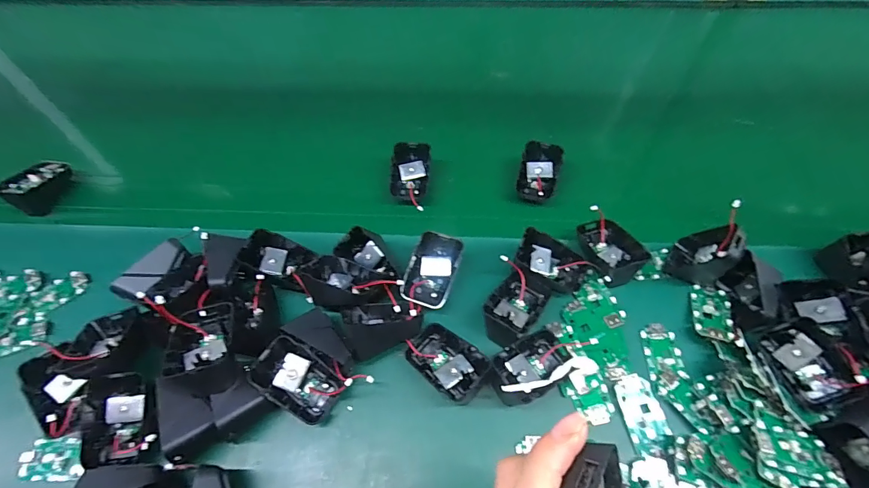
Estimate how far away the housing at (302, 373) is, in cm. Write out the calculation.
Edge pixels: (260, 354), (336, 403)
Actual size ~ 7.5 cm
Size in the image = sqrt((336 - 260)**2 + (403 - 354)**2) = 90 px
Focal length ~ 400 px
Distance = focal length * actual size / size in the image = 400 * 7.5 / 90 = 33.3 cm
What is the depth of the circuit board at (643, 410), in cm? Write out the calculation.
Edge pixels: (627, 374), (659, 456)
Actual size ~ 7.2 cm
Size in the image = sqrt((659 - 627)**2 + (456 - 374)**2) = 88 px
Distance = focal length * actual size / size in the image = 400 * 7.2 / 88 = 32.7 cm
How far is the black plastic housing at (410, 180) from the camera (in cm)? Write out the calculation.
Edge pixels: (424, 143), (419, 211)
Actual size ~ 7.9 cm
Size in the image = sqrt((424 - 419)**2 + (211 - 143)**2) = 68 px
Distance = focal length * actual size / size in the image = 400 * 7.9 / 68 = 46.5 cm
